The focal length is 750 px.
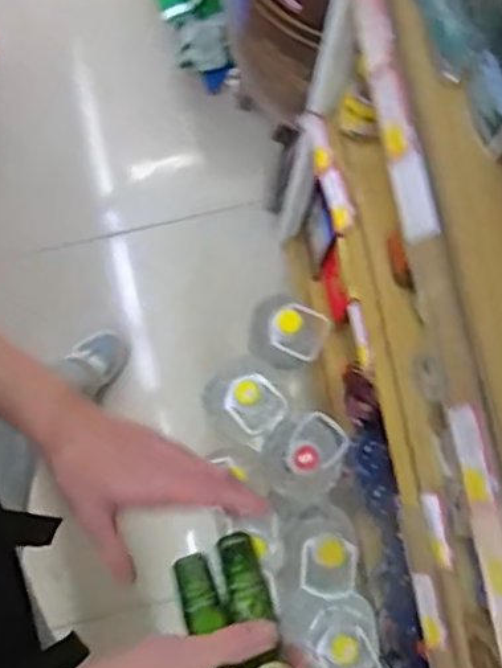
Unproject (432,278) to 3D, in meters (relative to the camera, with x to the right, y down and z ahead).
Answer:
(0.174, -0.053, 0.723)

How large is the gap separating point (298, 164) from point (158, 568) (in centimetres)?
78.5

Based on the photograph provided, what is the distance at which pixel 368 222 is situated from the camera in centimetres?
104.1

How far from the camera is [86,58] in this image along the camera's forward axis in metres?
1.91

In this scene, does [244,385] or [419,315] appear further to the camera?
[244,385]

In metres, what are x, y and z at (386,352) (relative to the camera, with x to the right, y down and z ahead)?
(0.186, 0.026, 1.037)

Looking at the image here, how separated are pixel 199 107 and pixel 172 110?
0.08 meters

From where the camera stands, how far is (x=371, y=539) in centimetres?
147.8

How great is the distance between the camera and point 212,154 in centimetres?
179.3

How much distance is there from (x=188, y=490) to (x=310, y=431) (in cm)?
89.7

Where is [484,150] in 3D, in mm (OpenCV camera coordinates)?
(219, -173, 711)

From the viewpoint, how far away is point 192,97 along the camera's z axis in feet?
5.89

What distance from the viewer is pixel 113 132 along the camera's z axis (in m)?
1.91

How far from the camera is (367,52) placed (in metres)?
0.75

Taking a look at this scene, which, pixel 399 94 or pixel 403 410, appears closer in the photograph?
pixel 399 94

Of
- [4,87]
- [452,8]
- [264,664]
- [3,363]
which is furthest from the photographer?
[4,87]

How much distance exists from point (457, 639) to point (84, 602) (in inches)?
28.25

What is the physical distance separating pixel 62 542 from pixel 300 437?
0.49 metres

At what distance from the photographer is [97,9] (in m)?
1.89

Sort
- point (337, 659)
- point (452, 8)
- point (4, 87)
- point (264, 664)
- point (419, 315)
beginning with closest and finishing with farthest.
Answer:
point (264, 664) → point (452, 8) → point (419, 315) → point (337, 659) → point (4, 87)

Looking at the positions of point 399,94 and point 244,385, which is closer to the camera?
point 399,94

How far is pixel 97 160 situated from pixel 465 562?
1.38 metres

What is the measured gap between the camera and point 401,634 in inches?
51.89
